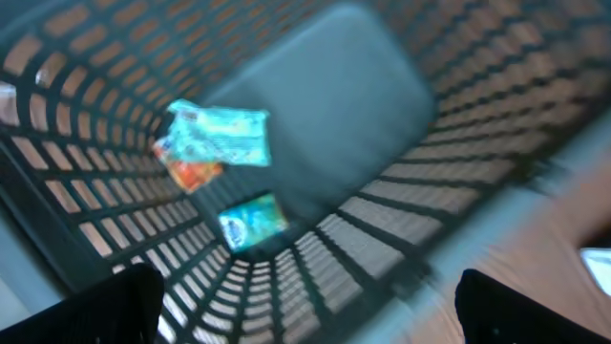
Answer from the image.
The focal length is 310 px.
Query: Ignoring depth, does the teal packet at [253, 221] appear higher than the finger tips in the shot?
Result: Yes
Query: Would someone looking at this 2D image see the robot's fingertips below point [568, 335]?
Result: No
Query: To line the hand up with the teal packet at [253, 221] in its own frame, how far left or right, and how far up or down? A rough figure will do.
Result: Left: 7 centimeters / down: 15 centimeters
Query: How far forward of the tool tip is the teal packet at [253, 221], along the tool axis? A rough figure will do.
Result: 25 centimeters
